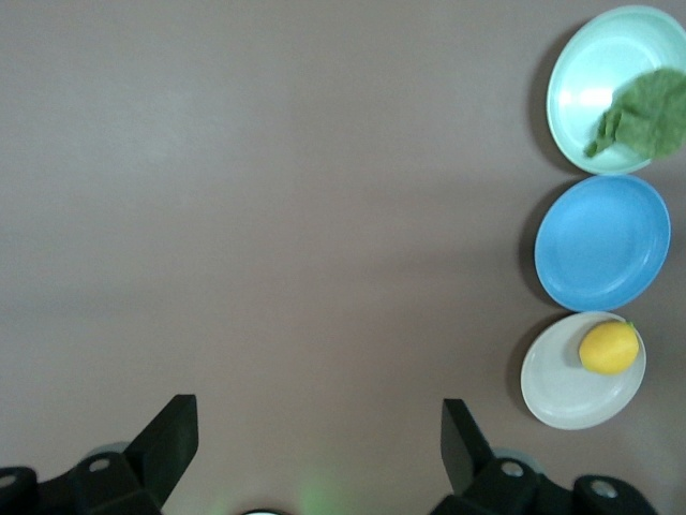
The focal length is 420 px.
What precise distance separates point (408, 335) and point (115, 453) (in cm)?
53.0

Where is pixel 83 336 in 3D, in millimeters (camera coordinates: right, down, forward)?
(-371, 105, 580)

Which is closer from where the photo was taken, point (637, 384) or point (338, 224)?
point (338, 224)

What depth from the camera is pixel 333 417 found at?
0.640 m

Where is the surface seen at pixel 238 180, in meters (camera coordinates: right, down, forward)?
(-0.141, -0.106, 0.543)

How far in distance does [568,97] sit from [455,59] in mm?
158

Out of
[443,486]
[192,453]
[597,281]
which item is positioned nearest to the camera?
[192,453]

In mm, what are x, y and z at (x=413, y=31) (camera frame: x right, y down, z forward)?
(83, -287, 515)

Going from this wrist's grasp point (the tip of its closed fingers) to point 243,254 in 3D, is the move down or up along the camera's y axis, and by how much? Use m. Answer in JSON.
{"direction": "up", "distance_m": 0.072}

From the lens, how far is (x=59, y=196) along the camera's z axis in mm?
532

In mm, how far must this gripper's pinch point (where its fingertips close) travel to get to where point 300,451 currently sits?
544

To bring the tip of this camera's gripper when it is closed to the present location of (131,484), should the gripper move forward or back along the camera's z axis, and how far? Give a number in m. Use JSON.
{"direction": "back", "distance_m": 0.070}

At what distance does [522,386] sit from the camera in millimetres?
625

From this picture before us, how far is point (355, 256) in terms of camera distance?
580 millimetres

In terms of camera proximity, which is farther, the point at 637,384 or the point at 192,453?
the point at 637,384

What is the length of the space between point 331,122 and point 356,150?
47mm

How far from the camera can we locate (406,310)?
605 mm

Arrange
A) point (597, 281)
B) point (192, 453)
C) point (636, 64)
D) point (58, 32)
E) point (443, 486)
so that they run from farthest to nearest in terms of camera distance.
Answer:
point (443, 486), point (597, 281), point (636, 64), point (58, 32), point (192, 453)

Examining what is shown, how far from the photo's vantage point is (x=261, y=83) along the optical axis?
0.516m

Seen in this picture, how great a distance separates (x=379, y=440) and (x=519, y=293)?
0.314m

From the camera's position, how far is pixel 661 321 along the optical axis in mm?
641

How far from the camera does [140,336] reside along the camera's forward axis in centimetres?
58.6

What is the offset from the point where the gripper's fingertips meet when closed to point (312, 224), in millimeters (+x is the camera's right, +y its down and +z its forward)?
(-36, -113, 400)

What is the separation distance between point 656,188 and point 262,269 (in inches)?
22.49

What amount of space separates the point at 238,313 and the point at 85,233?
0.743 ft

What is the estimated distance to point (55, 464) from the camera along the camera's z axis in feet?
2.051

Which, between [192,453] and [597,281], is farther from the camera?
[597,281]
